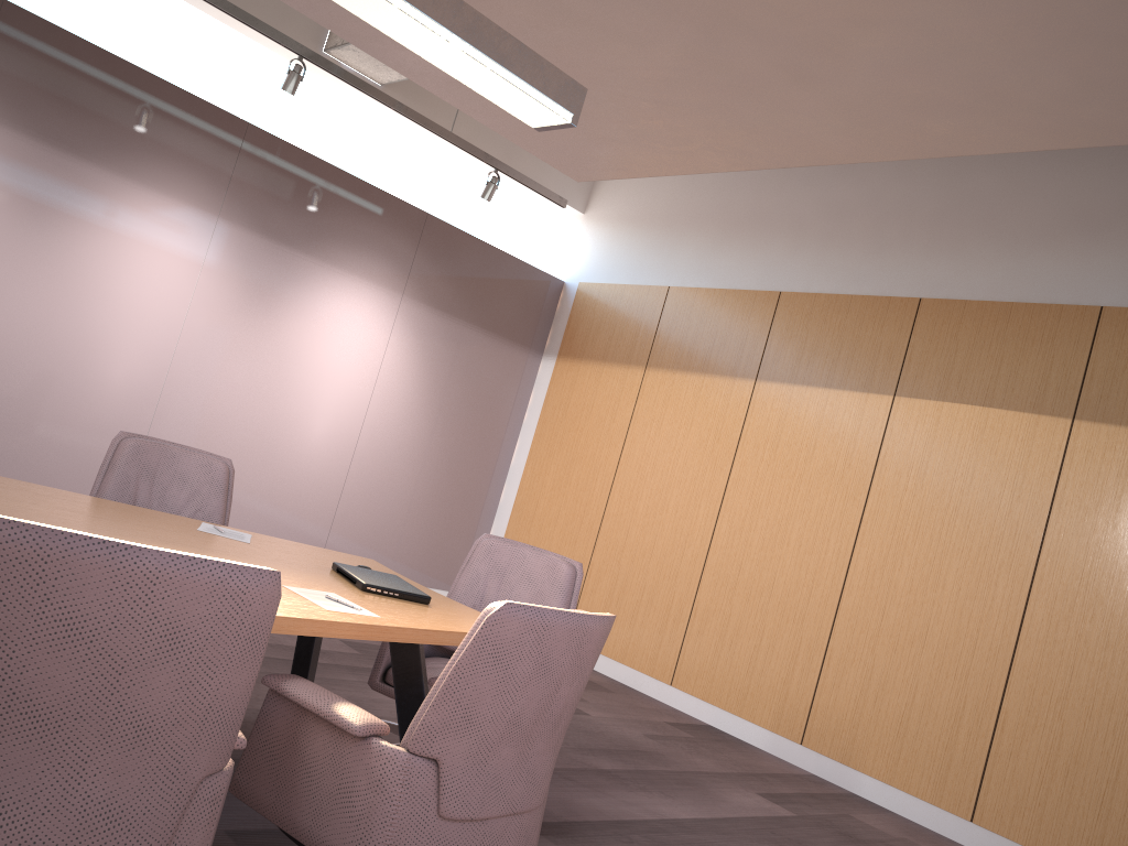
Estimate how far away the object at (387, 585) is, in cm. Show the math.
Edge pixels: (332, 569), (430, 597)
Real size ≈ 32.0 cm
Apparent size = sqrt((430 - 332)^2 + (597 - 569)^2) = 102 px
Focal length ≈ 980 px
Distance = focal length * real size / apparent size = 980 * 32.0 / 102 = 307.5 cm
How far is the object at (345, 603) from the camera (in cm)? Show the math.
Edge pixels: (326, 594), (360, 610)
Real size ≈ 10.1 cm
Apparent size = sqrt((360 - 326)^2 + (610 - 594)^2) = 38 px
Distance = focal length * real size / apparent size = 980 * 10.1 / 38 = 260.5 cm
